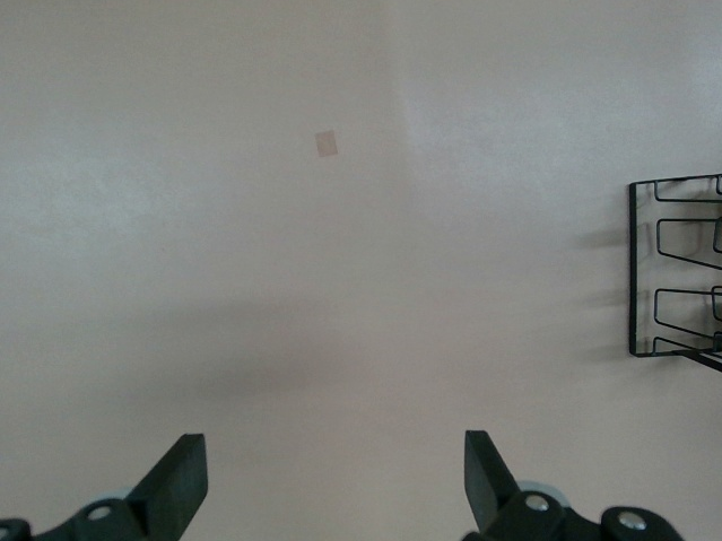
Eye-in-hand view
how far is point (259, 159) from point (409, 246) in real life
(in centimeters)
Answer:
about 21.9 centimeters
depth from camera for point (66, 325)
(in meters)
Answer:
about 0.587 meters
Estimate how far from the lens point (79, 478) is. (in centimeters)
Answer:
about 61.3 centimeters
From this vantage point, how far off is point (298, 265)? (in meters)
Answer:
about 0.568 meters
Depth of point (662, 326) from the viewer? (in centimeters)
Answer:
about 56.2 centimeters
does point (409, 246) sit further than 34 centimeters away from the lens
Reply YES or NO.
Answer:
YES
